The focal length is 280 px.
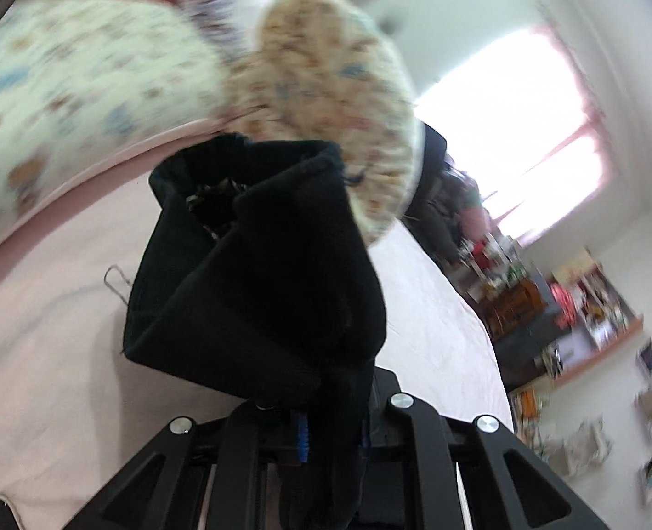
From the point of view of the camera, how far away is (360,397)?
76 millimetres

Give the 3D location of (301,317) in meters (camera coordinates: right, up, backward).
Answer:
(-0.006, -0.013, -0.070)

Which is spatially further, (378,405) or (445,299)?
(445,299)

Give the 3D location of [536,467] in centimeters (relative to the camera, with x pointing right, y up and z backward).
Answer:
(5.1, -4.8, -4.0)

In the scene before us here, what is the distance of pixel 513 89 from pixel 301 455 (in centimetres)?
262.7

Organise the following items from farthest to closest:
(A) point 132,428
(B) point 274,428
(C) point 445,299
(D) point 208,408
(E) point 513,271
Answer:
(E) point 513,271, (C) point 445,299, (D) point 208,408, (A) point 132,428, (B) point 274,428

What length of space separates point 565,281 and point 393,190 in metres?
3.06

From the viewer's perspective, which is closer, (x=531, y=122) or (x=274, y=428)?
(x=274, y=428)

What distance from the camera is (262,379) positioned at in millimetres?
69

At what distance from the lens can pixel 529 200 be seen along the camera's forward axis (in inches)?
80.91

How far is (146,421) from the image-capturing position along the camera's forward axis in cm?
16.8

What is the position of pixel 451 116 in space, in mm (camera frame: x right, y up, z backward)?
(992, 1203, -1894)

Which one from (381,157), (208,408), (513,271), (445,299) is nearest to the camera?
(208,408)

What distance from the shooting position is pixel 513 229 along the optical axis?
2.26 metres

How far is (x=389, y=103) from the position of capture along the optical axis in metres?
0.42

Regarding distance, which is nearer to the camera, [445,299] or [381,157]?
[381,157]

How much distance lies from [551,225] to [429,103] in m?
1.66

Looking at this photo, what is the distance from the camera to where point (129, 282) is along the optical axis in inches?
8.74

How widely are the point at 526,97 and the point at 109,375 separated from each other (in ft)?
8.98

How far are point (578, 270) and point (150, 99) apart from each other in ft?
11.58

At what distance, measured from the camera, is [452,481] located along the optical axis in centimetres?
4.4

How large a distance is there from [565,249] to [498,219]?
39.46 inches

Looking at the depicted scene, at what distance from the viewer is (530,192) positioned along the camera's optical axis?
2006 mm
